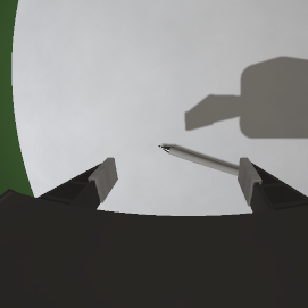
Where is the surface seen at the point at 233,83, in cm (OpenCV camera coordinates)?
(6.9, -6.1, 14.8)

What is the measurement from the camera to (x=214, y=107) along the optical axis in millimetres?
161

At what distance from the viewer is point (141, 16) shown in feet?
0.46

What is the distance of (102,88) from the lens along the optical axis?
17.8 cm

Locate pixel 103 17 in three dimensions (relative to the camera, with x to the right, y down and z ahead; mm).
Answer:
(-55, -128, 148)

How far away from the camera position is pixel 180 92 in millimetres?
163

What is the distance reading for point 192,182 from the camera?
199 mm

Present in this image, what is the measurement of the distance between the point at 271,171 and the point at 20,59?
0.33m

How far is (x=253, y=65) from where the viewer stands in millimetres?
136

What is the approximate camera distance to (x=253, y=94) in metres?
0.15

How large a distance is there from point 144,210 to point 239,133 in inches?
5.67

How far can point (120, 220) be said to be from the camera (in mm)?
37

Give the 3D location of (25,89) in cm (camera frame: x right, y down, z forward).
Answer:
(-17.3, -7.6, 20.3)

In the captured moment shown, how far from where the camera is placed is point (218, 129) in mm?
169

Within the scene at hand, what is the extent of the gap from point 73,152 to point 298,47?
0.27 m

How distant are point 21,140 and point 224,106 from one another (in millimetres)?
274
